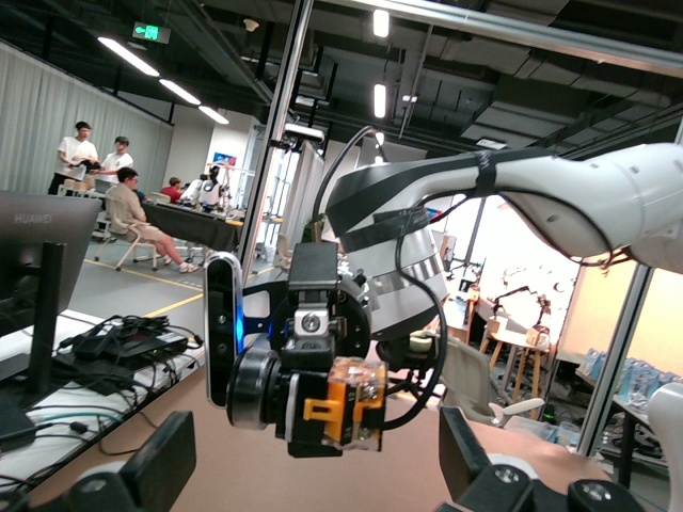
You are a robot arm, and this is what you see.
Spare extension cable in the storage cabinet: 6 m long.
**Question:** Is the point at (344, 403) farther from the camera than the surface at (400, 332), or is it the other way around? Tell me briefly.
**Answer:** It's the surface at (400, 332).

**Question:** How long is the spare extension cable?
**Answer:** 6 m

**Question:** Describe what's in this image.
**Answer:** A robot arm with a camera and gripper hardware on its end hangs over a table in a lab, with a monitor and tangled cables on the left and several people in the background.

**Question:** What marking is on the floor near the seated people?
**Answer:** There are yellow lines on the grey floor.

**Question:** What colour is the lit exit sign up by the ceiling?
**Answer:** Green

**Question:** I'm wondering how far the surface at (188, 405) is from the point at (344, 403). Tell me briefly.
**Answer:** My estimate is 86.7 cm.

